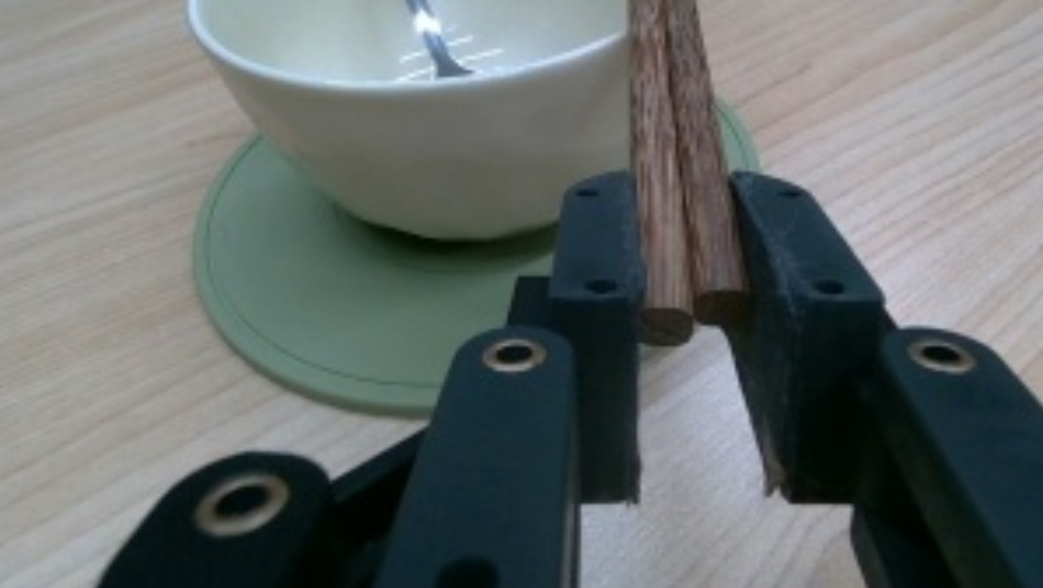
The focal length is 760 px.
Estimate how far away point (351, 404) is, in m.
0.168
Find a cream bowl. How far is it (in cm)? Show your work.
Position in the image: (449, 159)
Opposite edges: (212, 60), (625, 52)
Size in pixels = √((625 - 212)² + (60 - 52)²) = 413 px
Real size ≈ 8.3 cm
Distance = focal length · real size / size in pixels = 760 · 8.3 / 413 = 15.3 cm
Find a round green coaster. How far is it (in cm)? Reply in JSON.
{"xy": [344, 302], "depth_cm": 18.8}
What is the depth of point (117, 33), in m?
0.309
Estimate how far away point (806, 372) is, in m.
0.076
